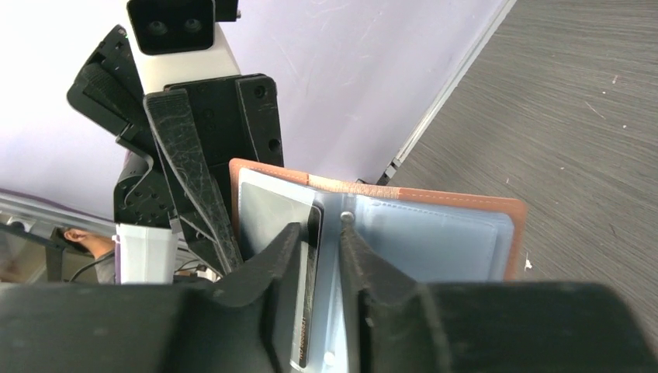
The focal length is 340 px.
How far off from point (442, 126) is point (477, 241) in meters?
0.539

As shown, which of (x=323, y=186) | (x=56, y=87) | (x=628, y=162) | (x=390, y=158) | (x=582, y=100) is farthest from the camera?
(x=390, y=158)

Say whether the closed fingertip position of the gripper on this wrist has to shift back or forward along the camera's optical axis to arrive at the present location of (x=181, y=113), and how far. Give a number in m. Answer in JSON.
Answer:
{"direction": "forward", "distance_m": 0.030}

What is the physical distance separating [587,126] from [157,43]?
0.470 metres

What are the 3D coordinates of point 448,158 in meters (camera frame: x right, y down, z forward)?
(0.213, -0.056, 0.579)

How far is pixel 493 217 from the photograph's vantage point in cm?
11.8

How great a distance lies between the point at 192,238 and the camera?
212 millimetres

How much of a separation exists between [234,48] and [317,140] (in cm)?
23.7

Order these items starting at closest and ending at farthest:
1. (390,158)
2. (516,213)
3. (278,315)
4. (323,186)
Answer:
(278,315) → (516,213) → (323,186) → (390,158)

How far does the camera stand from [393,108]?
0.713 metres

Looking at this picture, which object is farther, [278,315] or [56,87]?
[56,87]

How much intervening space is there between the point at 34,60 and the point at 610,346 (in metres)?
0.695

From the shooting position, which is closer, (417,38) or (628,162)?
(628,162)

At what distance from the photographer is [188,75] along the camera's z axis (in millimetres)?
197

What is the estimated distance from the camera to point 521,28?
0.541 m

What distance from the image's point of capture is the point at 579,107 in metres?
0.421

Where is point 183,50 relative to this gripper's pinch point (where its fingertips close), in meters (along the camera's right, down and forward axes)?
(-0.080, -0.100, 0.046)

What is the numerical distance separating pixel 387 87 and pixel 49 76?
583 mm

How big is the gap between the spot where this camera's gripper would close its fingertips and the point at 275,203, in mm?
24

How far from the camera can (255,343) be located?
63 millimetres

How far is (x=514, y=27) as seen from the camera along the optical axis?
55.5 centimetres

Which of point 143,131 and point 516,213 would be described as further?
point 143,131

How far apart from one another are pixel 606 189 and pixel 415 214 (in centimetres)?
36.6

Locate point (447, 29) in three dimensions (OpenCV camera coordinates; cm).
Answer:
(24.1, -31.6, 65.7)

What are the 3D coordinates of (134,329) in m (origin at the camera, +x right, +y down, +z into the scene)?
(-0.018, 0.013, 0.032)

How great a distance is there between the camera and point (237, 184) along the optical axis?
6.79 inches

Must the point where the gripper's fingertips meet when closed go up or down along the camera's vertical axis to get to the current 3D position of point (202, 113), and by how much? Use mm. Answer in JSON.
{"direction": "up", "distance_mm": 63}
